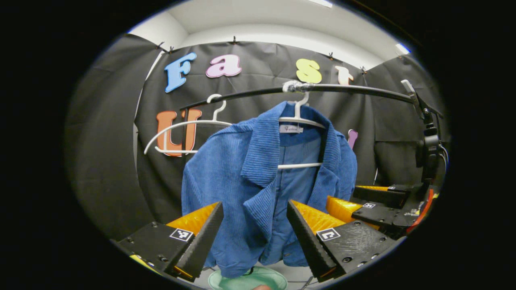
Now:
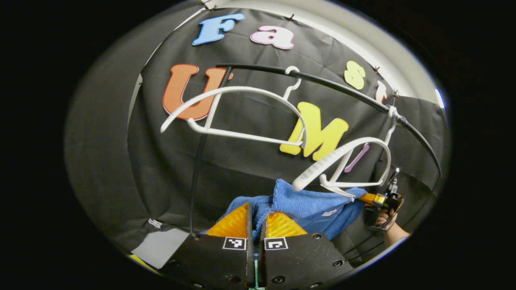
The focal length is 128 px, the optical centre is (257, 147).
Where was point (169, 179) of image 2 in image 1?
[179, 207]
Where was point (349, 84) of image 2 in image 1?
[305, 82]
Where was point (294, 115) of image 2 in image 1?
hidden
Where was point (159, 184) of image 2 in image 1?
[172, 213]
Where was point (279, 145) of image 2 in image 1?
hidden
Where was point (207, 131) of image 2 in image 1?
[165, 153]
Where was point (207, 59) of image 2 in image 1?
[180, 102]
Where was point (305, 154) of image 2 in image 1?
hidden
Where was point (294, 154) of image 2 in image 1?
hidden
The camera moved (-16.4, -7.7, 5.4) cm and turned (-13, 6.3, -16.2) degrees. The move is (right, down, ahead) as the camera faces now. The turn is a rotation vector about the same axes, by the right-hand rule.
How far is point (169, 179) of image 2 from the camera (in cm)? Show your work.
In image 1: (179, 207)
Lens distortion: too large to triangulate
Depth by eye: about 57.5 cm
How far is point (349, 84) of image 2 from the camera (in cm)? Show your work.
In image 1: (305, 82)
Lens distortion: too large to triangulate
Depth by eye: about 50.0 cm
